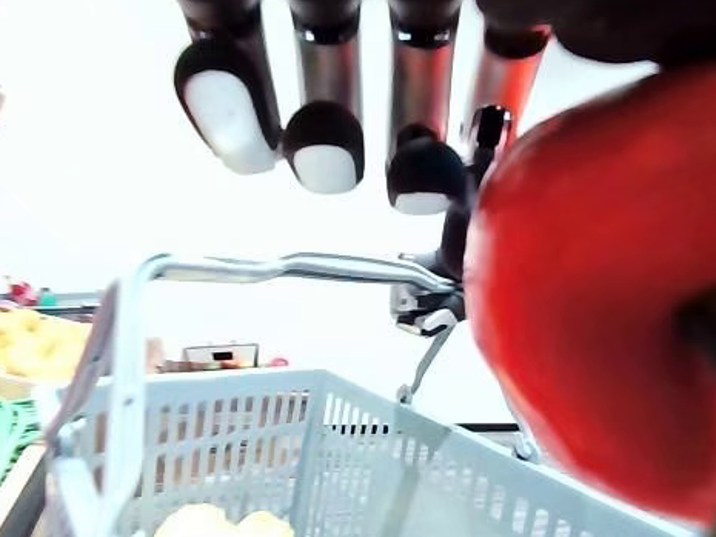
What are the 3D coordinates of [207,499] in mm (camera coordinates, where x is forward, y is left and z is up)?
(385, 117, -180)

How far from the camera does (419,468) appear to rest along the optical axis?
13.83 inches

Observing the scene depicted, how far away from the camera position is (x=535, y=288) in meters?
0.079

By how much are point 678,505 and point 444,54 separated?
9.9 cm

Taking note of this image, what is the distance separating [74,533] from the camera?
15.7 centimetres

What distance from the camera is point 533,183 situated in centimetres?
7.8

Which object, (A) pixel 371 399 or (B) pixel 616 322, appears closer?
(B) pixel 616 322

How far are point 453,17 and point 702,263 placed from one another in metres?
0.070

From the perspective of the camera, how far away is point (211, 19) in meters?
0.087

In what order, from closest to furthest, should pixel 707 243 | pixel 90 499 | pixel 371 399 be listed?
1. pixel 707 243
2. pixel 90 499
3. pixel 371 399

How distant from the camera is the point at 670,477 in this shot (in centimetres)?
7.4

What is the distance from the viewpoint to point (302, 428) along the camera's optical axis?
42.9 centimetres

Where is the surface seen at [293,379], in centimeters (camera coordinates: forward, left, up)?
(42.1, 5.6, -9.7)

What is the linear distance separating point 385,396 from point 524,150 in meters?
0.326

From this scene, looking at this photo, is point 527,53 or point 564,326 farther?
point 527,53

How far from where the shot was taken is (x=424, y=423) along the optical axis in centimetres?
35.4

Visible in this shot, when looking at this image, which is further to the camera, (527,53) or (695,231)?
(527,53)

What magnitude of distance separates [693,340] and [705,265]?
0.011m

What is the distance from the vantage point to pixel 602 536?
259 mm

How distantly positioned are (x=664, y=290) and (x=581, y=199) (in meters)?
0.018

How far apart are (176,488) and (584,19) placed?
0.405 meters

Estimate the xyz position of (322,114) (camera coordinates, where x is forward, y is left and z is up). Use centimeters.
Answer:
(11.7, 0.9, 3.9)

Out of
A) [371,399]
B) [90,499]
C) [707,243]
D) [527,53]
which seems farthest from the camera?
[371,399]
